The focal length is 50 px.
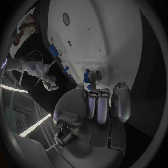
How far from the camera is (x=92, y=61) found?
0.11m

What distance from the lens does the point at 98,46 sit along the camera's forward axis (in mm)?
63

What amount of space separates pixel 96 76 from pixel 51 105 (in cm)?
125.7

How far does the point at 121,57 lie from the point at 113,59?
1.5cm

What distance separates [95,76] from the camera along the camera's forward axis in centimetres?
12.6

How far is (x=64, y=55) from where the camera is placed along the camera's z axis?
202 mm

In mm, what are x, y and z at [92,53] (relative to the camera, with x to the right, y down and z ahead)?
(14, -45, 82)

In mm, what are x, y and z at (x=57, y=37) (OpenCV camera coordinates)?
(-98, -136, 123)

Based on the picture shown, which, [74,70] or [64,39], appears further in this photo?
[74,70]

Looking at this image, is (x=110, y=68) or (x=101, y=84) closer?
(x=110, y=68)

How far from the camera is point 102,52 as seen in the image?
2.57 inches

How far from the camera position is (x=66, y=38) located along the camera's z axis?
9.9 centimetres

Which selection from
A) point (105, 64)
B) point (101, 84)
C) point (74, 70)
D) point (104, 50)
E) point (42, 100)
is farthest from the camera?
point (42, 100)

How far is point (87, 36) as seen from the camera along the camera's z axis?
0.206ft

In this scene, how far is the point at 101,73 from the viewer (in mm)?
102

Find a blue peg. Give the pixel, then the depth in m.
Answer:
(87, 74), 0.125 m

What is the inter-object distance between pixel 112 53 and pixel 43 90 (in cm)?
126.0

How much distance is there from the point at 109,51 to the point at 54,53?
0.25 meters
